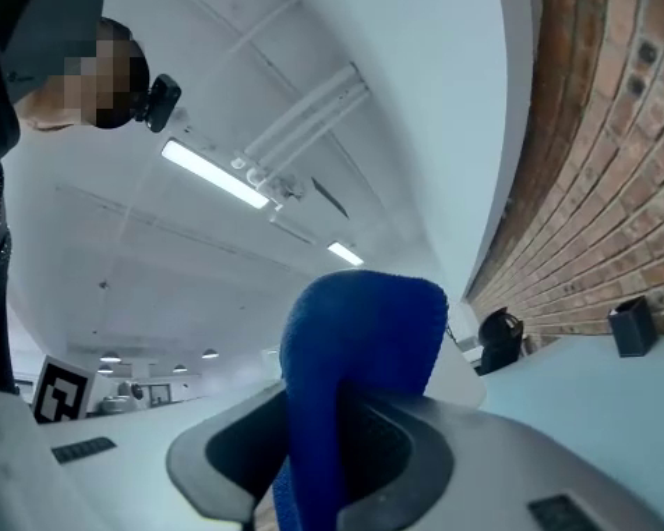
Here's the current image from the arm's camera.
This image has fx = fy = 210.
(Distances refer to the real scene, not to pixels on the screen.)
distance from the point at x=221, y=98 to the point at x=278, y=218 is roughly 1.43 m
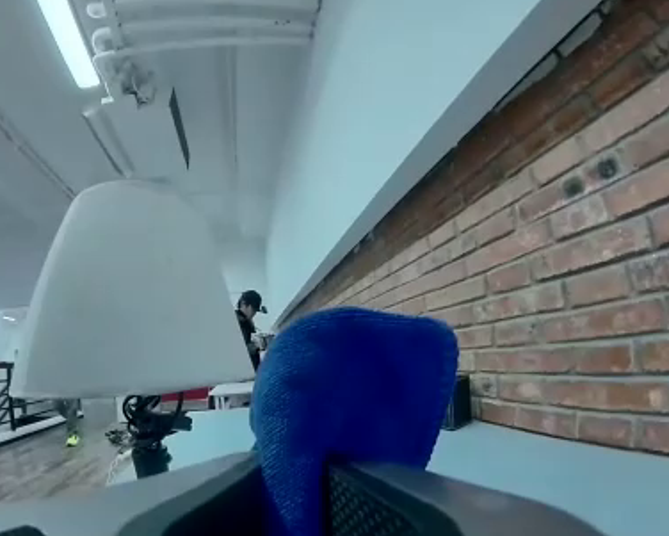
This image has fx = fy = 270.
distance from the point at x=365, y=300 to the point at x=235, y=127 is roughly 2.24 m
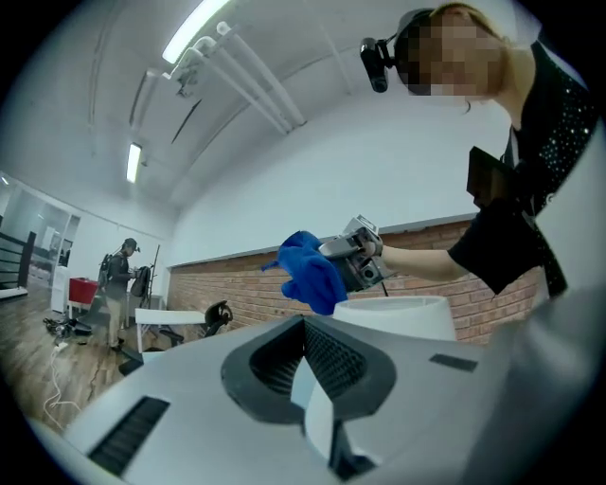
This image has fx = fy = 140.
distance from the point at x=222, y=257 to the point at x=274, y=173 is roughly 1.01 m
